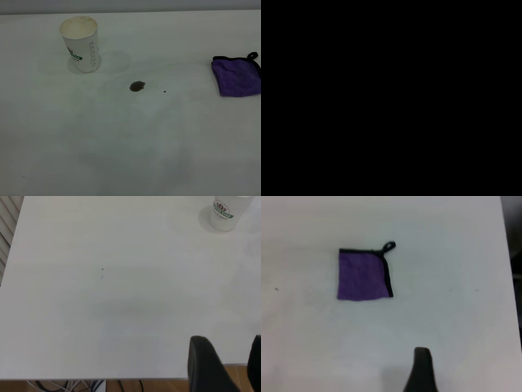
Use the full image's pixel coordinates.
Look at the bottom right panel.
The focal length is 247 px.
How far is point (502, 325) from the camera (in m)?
0.531
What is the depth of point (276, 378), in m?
0.470
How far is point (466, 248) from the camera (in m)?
0.579
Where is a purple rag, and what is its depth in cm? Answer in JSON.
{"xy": [363, 275], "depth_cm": 53.2}
